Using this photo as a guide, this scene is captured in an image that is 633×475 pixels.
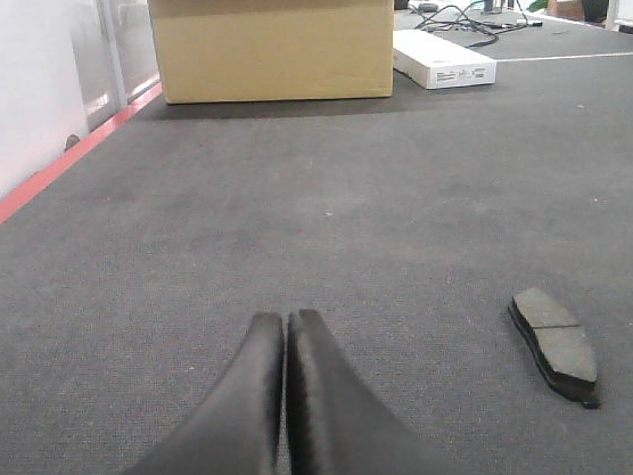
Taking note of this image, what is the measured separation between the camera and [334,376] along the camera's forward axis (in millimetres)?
97

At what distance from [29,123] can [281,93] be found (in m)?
0.48

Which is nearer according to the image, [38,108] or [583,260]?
[583,260]

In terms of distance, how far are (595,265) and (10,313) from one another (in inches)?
19.18

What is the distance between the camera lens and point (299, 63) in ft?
3.52

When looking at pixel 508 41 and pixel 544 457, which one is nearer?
pixel 544 457

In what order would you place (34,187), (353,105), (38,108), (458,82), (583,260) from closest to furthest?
(583,260), (34,187), (38,108), (353,105), (458,82)

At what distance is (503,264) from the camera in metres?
0.50

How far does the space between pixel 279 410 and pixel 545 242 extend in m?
0.49

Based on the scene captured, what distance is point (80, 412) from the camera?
1.162ft

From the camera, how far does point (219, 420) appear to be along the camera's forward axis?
0.08 m

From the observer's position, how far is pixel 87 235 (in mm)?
581

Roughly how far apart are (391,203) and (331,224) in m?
0.09

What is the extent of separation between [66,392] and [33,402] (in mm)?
20

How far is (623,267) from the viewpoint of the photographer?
0.49m

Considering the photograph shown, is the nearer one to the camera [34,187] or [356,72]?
[34,187]

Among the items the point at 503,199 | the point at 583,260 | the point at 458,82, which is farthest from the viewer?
the point at 458,82

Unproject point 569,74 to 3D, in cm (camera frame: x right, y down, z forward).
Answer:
(52.6, -34.0, 119.5)

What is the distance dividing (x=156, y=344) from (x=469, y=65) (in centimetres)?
94.0

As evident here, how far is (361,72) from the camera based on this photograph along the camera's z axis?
42.31 inches

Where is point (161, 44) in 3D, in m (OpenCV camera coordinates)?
(-0.303, -0.375, 1.067)

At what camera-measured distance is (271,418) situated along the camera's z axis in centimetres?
8.8

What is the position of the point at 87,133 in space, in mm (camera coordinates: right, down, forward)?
(-421, -190, 1004)
